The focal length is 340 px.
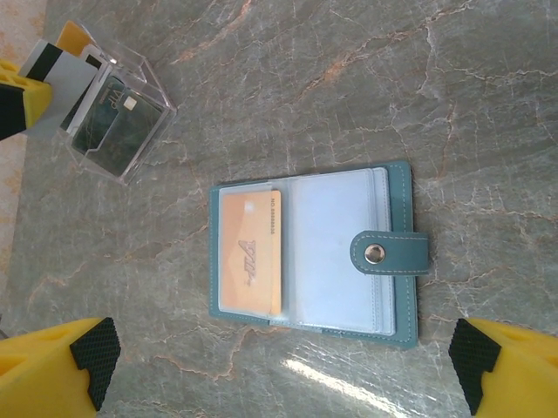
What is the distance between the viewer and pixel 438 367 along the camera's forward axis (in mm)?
179

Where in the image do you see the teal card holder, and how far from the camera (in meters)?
(397,200), 0.196 meters

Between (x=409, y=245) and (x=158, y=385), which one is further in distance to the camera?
(x=158, y=385)

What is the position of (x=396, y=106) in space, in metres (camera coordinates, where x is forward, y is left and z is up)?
(0.204, -0.068, 0.060)

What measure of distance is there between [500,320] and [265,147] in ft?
0.598

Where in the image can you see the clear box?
(122, 126)

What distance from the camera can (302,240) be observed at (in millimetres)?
223

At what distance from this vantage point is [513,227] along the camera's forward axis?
0.165 m

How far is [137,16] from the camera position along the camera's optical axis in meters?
0.381

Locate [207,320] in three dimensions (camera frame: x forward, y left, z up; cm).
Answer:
(28.0, 6.2, -9.4)

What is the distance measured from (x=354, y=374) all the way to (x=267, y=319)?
0.068 metres

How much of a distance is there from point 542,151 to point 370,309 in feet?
0.387

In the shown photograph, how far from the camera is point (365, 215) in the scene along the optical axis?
201 millimetres

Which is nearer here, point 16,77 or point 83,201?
point 16,77

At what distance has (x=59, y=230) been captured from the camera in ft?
1.473

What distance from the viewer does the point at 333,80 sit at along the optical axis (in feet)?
0.754

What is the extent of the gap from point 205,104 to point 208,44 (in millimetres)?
56

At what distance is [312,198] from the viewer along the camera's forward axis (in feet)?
0.727

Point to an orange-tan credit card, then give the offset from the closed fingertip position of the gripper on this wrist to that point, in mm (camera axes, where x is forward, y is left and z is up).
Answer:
(248, 252), offset (154, 25, 1)

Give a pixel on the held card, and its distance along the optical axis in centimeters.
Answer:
(48, 70), 28.7 centimeters

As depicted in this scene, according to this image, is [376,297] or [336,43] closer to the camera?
[376,297]
